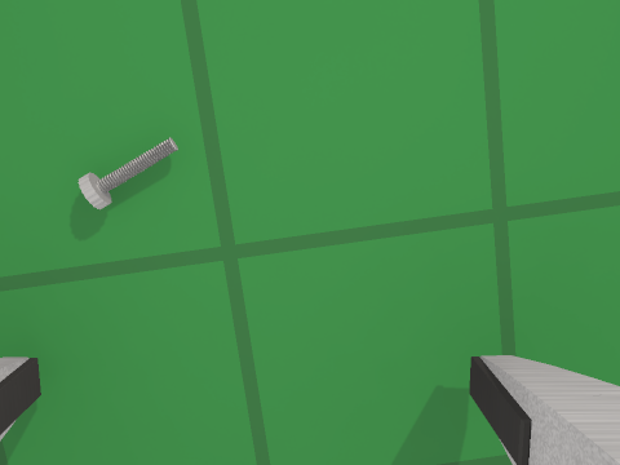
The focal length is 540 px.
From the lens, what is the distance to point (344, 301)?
118mm

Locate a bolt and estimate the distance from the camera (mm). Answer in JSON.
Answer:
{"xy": [119, 176], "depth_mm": 105}

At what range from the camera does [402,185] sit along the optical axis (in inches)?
4.48

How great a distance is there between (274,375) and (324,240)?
0.032 metres

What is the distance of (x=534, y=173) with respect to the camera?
0.115 metres

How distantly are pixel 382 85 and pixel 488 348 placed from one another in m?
0.062

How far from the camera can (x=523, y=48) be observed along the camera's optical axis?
110mm

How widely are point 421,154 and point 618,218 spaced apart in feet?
0.148

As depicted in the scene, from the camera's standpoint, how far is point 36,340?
0.115 metres

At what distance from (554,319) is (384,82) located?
0.064 meters

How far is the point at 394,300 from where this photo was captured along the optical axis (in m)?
0.118

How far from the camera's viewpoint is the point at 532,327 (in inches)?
4.78

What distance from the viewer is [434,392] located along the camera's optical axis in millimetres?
123

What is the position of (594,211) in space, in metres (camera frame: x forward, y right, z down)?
(0.117, 0.061, -0.005)

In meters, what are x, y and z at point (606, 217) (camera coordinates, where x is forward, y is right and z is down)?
(0.118, 0.063, -0.003)
